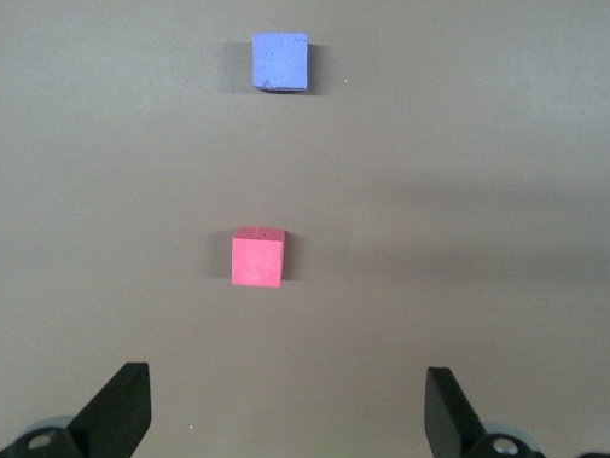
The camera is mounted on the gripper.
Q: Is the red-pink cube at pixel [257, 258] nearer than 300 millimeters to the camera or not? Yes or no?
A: no
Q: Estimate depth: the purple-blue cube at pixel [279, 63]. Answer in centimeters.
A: approx. 52.2 centimeters
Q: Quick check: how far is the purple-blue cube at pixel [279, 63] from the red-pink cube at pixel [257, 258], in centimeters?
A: approx. 22.9 centimeters
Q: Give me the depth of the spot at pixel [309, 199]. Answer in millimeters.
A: approx. 615 millimeters
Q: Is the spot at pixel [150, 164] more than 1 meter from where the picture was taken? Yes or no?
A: no
